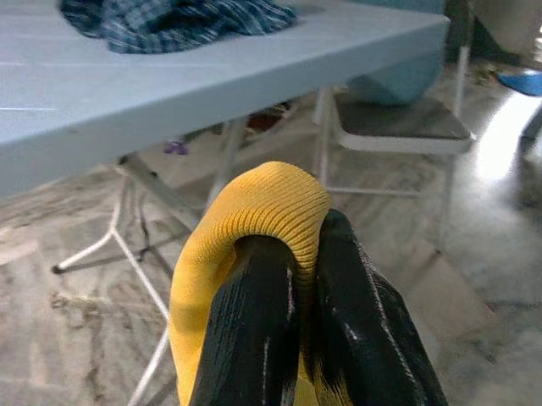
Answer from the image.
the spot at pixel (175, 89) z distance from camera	0.329 metres
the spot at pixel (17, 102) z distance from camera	0.307 metres
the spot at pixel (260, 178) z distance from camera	0.081 metres
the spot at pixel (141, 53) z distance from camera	0.409 metres
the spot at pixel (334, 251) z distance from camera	0.072 metres
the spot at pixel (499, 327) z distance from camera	0.916 metres
